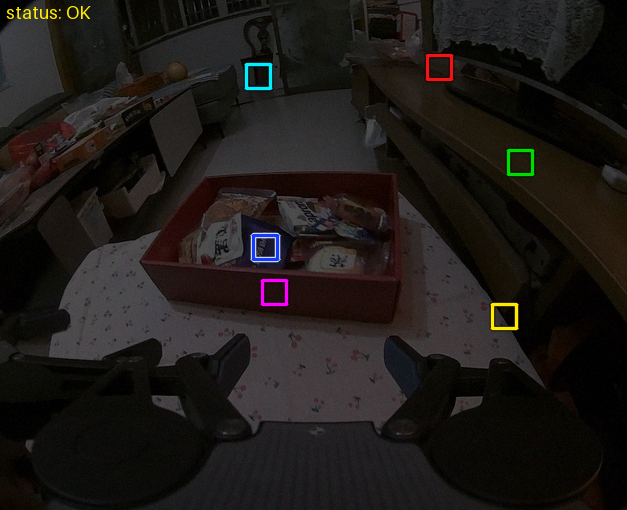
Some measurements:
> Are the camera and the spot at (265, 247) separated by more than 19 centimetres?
Yes
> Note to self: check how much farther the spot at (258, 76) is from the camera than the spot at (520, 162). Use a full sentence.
Relative to the camera, the spot at (258, 76) is deeper than the spot at (520, 162) by 252.5 centimetres.
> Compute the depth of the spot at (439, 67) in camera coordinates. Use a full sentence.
The camera sees the spot at (439, 67) at a depth of 73.6 centimetres.
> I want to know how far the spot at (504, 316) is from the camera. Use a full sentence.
Along the camera's viewing axis, the spot at (504, 316) is 28.6 centimetres out.
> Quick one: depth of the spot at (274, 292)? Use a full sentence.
The spot at (274, 292) appears at a camera distance of 28.4 centimetres.
